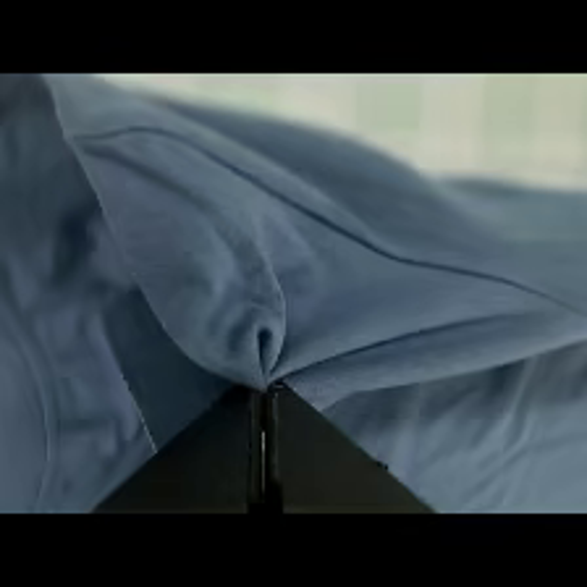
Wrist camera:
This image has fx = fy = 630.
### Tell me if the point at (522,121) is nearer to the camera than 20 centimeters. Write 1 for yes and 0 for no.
0

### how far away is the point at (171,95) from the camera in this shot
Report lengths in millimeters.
246 millimeters

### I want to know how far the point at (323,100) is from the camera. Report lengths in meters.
0.276 meters

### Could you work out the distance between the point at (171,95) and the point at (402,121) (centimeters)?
11.2 centimeters

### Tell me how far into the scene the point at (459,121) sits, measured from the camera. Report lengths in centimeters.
31.0 centimeters

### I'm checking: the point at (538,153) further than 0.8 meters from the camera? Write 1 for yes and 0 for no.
0

